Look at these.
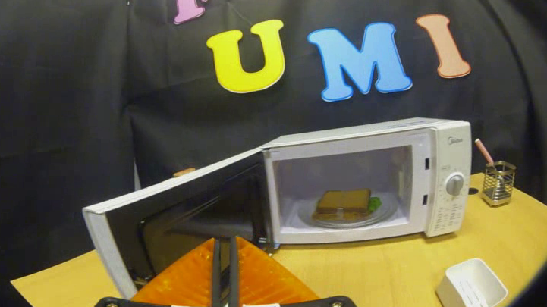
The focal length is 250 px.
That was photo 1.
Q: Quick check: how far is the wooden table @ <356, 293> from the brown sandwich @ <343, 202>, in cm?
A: ~24.6 cm
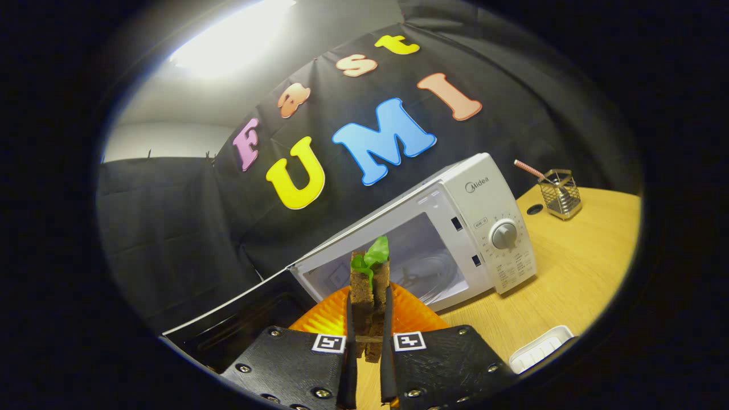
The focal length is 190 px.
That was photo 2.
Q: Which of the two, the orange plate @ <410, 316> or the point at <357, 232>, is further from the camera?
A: The point at <357, 232>
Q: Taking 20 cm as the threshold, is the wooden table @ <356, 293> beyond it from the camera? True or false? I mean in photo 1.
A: True
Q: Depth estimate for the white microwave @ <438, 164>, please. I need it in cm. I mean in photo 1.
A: ~36.2 cm
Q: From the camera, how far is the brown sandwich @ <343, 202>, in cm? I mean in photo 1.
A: ~52.0 cm
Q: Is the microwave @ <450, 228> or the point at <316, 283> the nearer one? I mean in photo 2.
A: The microwave @ <450, 228>
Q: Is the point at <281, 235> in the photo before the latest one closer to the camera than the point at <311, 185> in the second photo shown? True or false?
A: True
